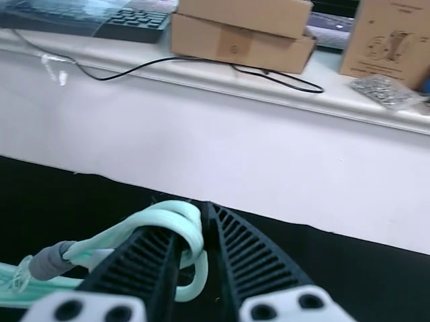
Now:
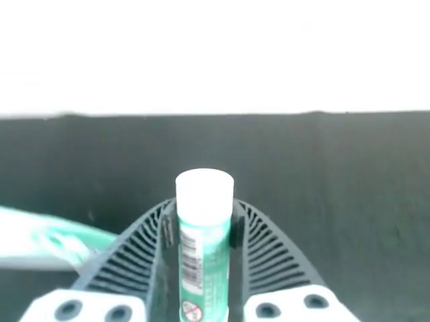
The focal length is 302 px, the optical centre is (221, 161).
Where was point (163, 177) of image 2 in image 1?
hidden
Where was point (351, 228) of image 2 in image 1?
out of view
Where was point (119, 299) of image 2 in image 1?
on the gripper
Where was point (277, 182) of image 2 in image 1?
hidden
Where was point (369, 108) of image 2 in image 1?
[350, 232]
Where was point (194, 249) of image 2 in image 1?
out of view
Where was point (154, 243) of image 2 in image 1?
on the gripper
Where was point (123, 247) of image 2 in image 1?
on the gripper
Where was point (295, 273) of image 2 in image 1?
on the gripper
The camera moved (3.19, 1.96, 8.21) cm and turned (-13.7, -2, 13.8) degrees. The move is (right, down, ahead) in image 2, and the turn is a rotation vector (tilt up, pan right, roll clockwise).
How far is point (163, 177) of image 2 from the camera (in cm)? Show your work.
Match in image 1: hidden, so can't triangulate
Estimated depth ≈ 43.4 cm
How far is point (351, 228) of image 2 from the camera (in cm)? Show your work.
Match in image 1: out of view, so can't triangulate
Estimated depth ≈ 37.4 cm
